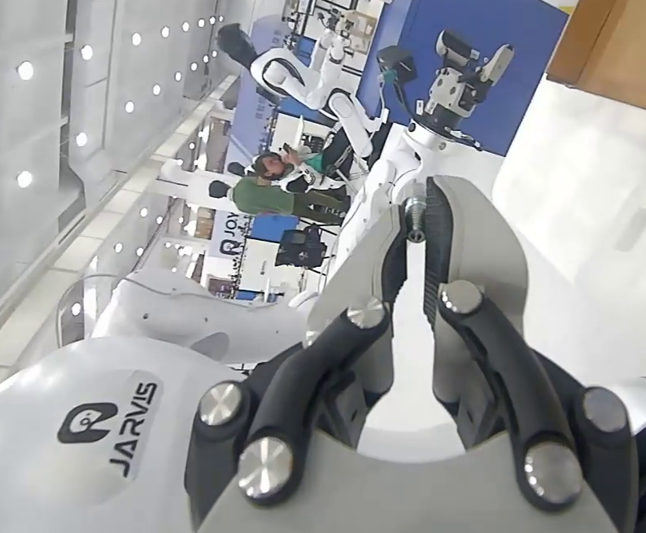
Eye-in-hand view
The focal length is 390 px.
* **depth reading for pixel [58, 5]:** 3.92 m.
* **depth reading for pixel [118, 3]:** 4.69 m.
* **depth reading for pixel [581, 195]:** 0.52 m.
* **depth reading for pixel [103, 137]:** 5.52 m.
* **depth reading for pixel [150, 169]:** 6.12 m.
